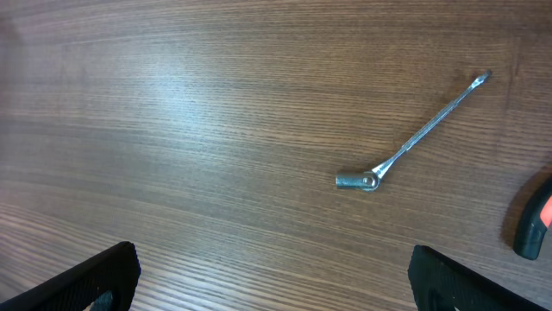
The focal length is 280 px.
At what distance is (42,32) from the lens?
367 millimetres

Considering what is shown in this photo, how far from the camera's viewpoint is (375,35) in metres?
0.245

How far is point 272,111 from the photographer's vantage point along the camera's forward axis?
0.886 ft

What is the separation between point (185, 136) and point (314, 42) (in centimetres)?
16.1

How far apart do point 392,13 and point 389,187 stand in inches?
5.91

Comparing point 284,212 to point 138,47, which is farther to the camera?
point 138,47

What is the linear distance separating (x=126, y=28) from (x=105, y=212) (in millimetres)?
217

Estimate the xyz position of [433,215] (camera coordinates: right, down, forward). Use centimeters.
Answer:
(13.1, 5.0, 22.8)

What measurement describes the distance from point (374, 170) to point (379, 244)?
0.209ft

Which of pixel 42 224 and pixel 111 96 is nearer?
pixel 111 96

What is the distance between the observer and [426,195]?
23.0 cm

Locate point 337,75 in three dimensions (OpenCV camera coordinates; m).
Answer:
(0.058, -0.071, 0.253)

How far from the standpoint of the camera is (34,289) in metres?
0.062

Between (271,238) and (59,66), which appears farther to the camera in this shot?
(59,66)

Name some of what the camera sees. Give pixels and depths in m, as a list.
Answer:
- slim silver metal wrench (423, 133): 0.225 m
- black-and-orange handle (535, 226): 0.196 m

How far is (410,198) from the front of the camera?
23.3cm

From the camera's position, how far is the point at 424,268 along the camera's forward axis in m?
0.086

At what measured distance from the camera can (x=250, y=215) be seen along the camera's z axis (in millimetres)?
273
